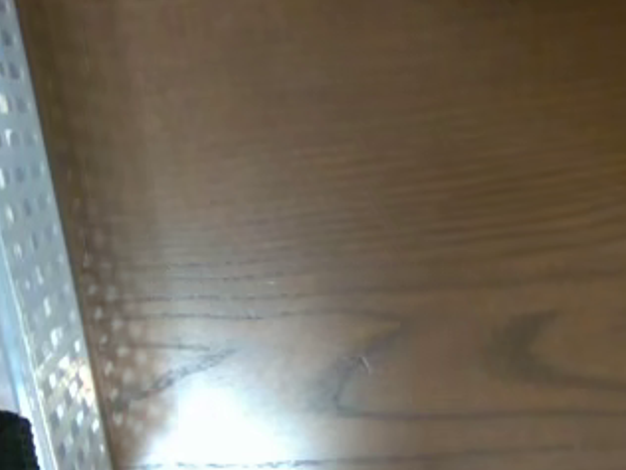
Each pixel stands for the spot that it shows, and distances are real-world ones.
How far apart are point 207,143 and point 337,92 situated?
0.211 ft

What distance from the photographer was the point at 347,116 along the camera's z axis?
29.8 cm

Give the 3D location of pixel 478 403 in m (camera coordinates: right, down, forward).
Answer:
(0.085, 0.086, 0.327)

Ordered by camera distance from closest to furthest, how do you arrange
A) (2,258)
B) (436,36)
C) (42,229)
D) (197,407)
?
(2,258) → (42,229) → (436,36) → (197,407)

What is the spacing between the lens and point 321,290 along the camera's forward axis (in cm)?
31.2

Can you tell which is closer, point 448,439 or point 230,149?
point 230,149

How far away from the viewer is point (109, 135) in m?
0.293

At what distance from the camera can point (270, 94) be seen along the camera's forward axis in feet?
0.964

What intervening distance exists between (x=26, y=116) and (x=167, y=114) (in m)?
0.058

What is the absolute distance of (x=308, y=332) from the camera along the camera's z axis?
31.6 centimetres

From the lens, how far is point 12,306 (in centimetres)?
21.3

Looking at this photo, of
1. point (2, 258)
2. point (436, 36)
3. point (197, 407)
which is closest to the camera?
point (2, 258)

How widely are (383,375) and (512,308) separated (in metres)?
0.073

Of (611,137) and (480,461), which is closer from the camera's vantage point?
(611,137)

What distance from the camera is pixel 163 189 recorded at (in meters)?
0.299

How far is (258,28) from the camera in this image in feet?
0.947

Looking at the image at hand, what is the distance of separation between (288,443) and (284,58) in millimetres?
188

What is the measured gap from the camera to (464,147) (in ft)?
0.995

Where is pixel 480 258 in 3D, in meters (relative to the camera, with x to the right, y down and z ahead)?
(0.082, 0.012, 0.313)

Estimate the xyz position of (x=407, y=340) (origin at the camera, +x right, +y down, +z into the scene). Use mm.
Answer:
(47, 52, 319)

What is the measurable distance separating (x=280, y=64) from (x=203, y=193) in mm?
69

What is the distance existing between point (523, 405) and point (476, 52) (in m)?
0.179
